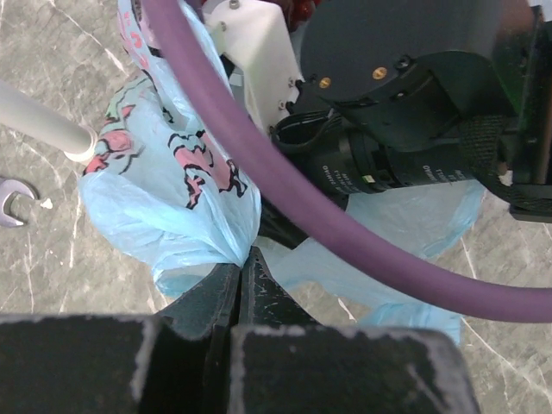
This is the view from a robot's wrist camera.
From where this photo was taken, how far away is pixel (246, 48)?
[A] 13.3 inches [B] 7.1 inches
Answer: [B]
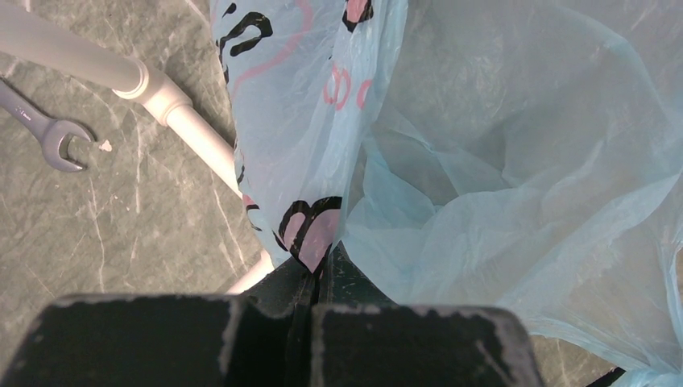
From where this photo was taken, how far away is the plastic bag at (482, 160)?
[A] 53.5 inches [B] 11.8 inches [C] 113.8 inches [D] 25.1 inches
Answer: [B]
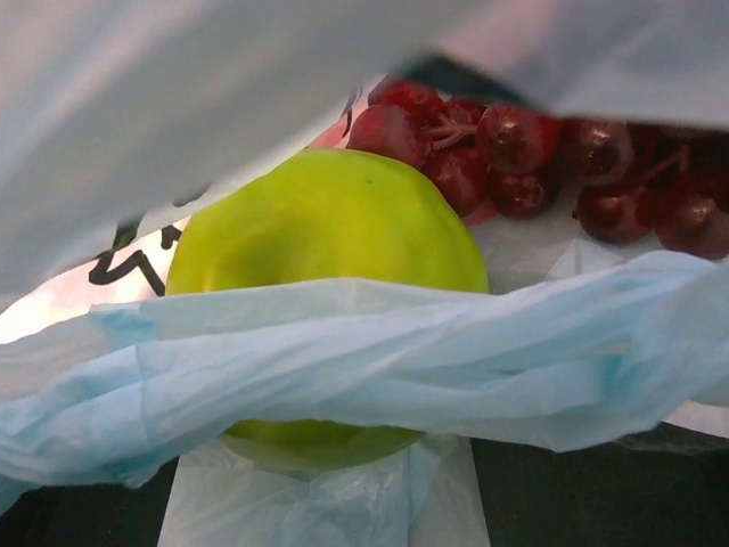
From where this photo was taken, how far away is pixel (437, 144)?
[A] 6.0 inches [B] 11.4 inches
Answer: [A]
